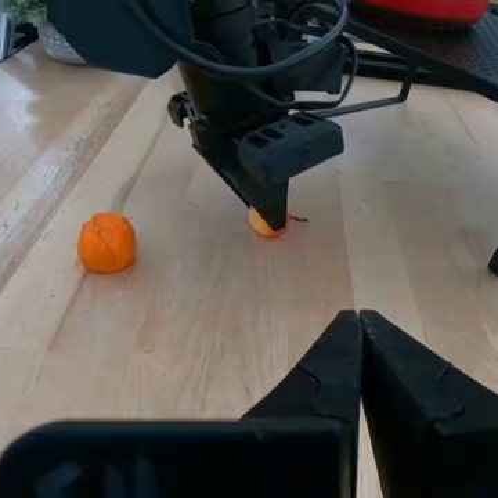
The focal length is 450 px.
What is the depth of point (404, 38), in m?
0.379
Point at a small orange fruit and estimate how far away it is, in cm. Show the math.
Pixel: (108, 246)
Endpoints: (107, 213), (107, 271)
Span in pixels = 271 - 213 = 58 px
Physical span ~ 4.0 cm
Depth = focal length * physical span / span in pixels = 450 * 4.0 / 58 = 31.0 cm
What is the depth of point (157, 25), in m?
0.198
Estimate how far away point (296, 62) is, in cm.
26.4
